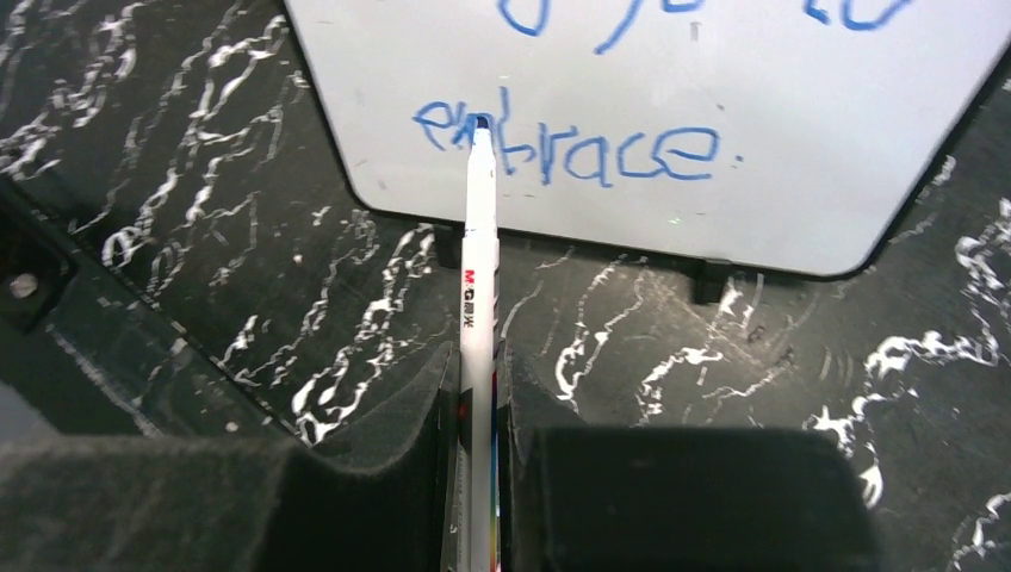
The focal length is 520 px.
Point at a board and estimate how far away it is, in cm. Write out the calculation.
Position in the image: (721, 128)
Opposite edges: (335, 138), (944, 138)
Span in pixels = 944 - 335 = 609 px
Physical span ~ 28.8 cm
Depth = focal length * physical span / span in pixels = 520 * 28.8 / 609 = 24.6 cm
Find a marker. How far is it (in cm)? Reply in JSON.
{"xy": [478, 277], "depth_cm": 13.4}
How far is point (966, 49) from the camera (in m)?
0.179
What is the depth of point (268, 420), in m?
0.360
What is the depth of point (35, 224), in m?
0.416
